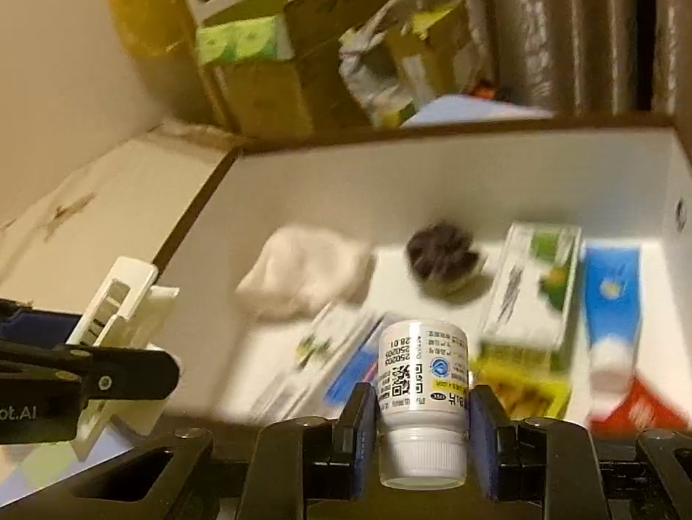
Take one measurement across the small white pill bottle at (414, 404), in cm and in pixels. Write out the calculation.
True size: about 2.1 cm
Edge pixels: (378, 404), (467, 404)
Size in the image = 467 - 378 = 89 px
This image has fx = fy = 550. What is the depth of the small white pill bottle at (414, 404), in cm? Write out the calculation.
Depth = focal length * true size / size in the image = 550 * 2.1 / 89 = 13.0 cm
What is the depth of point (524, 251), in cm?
39.4
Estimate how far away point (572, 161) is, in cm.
38.3
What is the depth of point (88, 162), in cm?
145.1
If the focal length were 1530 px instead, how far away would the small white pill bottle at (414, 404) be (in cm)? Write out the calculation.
Depth = focal length * true size / size in the image = 1530 * 2.1 / 89 = 36.1 cm
